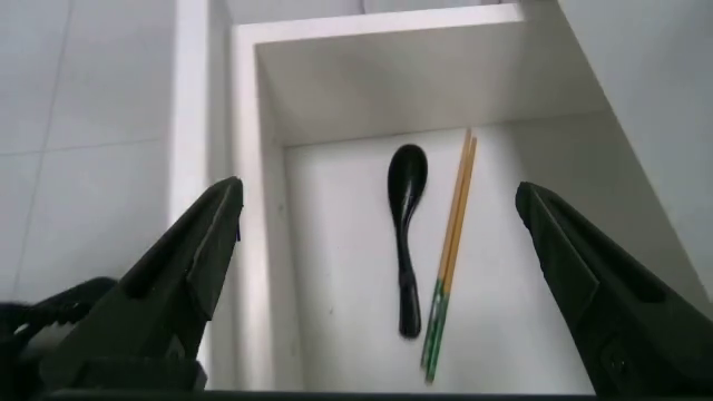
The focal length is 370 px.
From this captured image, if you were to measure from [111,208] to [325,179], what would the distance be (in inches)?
24.69

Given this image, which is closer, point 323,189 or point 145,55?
point 323,189

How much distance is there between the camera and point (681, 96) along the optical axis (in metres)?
0.136

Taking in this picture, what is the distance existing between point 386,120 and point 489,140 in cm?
11.7

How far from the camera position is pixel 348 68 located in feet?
0.935

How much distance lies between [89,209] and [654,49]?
2.999ft

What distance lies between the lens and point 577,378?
0.962ft

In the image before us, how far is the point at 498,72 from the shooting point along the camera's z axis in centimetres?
31.6

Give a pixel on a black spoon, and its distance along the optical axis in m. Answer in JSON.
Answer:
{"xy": [406, 223], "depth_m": 0.331}

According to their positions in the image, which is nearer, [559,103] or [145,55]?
[559,103]

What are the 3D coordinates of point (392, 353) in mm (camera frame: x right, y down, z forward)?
(31, 127, 296)

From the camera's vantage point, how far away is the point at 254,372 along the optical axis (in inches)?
7.19

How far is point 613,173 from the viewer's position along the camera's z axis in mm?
377

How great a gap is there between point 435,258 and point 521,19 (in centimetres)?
20.4

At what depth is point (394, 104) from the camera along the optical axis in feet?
1.090

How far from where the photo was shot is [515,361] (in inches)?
11.67

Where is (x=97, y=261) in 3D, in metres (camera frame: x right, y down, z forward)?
(-0.512, 0.125, 0.715)
